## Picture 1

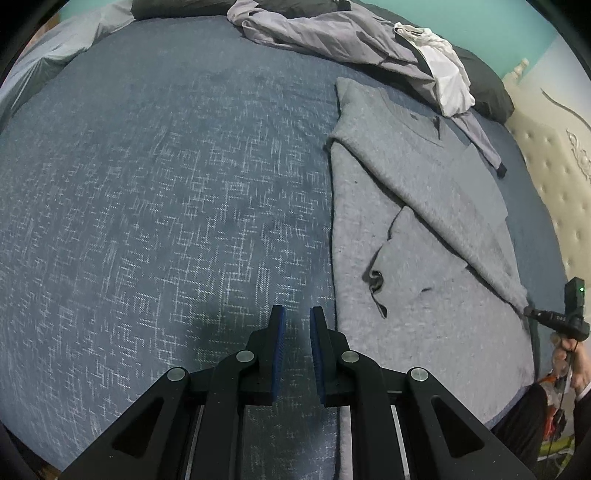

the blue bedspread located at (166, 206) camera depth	166 millimeters
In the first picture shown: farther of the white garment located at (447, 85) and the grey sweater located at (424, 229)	The white garment
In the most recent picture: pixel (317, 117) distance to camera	260 millimeters
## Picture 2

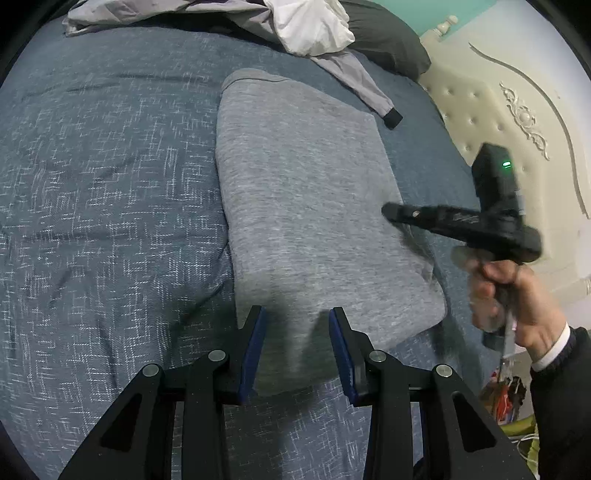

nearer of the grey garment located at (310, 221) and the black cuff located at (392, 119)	The grey garment
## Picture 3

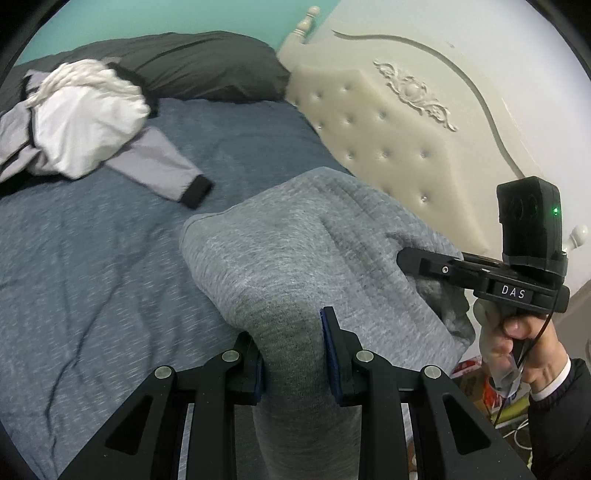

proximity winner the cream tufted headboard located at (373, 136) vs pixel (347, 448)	Pixel (347, 448)
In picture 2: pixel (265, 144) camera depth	159 millimeters
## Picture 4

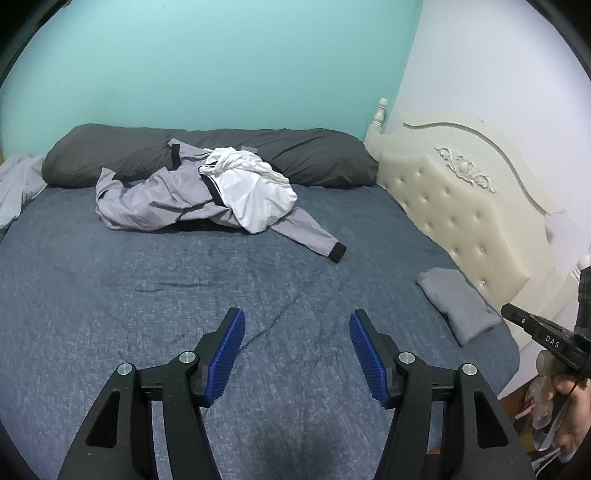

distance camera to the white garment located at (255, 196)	650 millimeters
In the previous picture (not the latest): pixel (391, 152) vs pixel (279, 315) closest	Pixel (279, 315)
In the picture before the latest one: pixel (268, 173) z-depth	551 millimeters
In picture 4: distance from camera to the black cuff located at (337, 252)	690 millimeters
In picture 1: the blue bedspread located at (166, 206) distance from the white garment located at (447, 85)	662 millimeters
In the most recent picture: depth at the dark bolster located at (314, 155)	977 millimeters
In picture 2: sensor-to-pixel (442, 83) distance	645 millimeters
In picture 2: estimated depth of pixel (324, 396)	151 millimeters
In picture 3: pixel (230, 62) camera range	534 millimeters
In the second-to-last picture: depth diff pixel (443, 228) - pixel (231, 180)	90 millimeters
